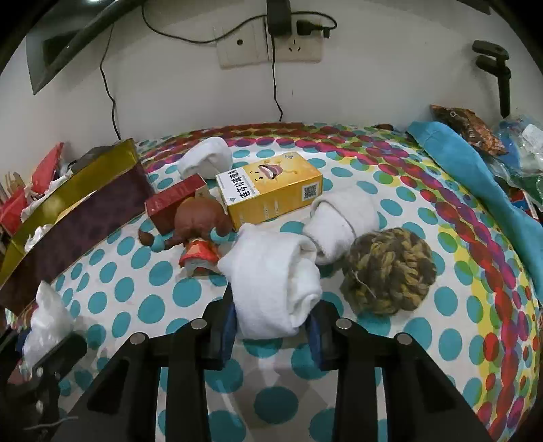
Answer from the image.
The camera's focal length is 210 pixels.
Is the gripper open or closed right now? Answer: It's partly open, with its fingers apart around a white wad.
If you measured straight from the surface at x=297, y=307 to the yellow carton @ x=267, y=190 with a ruler, what would you get in centimeters? Answer in a sentence. Answer: The vector from the surface at x=297, y=307 to the yellow carton @ x=267, y=190 has a length of 10.1 centimetres.
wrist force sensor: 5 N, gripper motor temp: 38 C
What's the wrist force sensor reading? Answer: The wrist force sensor reads 5 N.
What is the true 3D distance from the rolled white towel @ x=275, y=285 to the white rolled sock @ x=343, y=221 in centimeters? Answer in a sentence. Answer: The segment joining the rolled white towel @ x=275, y=285 and the white rolled sock @ x=343, y=221 has a length of 7.2 centimetres.
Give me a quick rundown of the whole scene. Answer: A table with a colorful dotted cloth holds a small cluster of items, including a yellow box, a red box, a pine cone, a brown figurine and some crumpled white wads. Black gripper fingers reach in from the bottom, around one of the white wads. Behind the table is a pale wall with outlets and black cables.
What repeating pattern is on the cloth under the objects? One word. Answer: Dots
